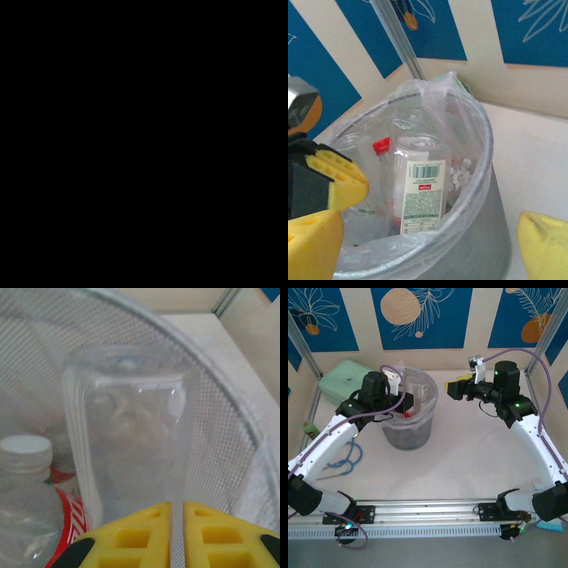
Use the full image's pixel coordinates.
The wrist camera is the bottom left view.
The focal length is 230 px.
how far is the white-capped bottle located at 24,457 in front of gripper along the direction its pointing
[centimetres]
about 7.5 cm

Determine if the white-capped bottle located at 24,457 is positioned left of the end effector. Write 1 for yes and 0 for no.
1

